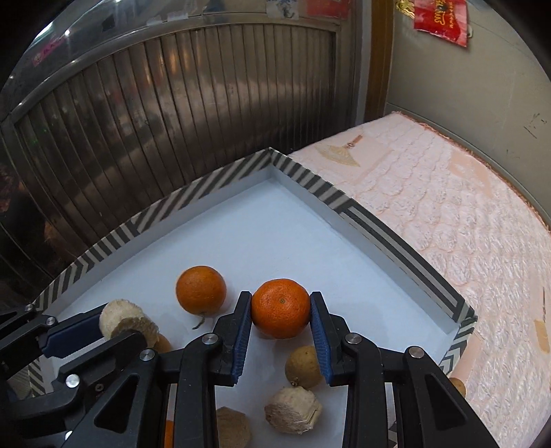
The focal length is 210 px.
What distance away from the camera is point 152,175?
271mm

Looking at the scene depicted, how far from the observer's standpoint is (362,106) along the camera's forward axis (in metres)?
0.481

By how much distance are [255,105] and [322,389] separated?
40.3cm

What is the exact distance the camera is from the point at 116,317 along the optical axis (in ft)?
0.264

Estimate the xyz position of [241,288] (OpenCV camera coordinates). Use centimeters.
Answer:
(-2.5, 3.1, 14.5)

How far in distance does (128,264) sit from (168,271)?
48 mm

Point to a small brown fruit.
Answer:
(457, 386)

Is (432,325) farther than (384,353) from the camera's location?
Yes

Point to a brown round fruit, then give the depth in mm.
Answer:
[303,366], 94 mm

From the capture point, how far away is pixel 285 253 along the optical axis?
160mm

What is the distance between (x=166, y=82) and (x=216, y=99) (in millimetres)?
89

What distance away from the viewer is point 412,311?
0.406 ft

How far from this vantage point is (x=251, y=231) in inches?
6.86

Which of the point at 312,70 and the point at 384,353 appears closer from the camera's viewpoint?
the point at 384,353

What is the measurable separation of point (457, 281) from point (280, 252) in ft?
0.530

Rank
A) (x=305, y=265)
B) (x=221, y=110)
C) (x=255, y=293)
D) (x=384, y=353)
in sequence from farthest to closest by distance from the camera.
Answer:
(x=221, y=110), (x=305, y=265), (x=255, y=293), (x=384, y=353)

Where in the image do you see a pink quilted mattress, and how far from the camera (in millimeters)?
(448,207), 189 millimeters

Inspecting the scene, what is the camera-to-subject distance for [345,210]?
0.495 feet

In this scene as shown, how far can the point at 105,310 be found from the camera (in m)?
0.082

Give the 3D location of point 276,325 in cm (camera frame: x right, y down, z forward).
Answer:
(0.0, 4.0, 10.1)
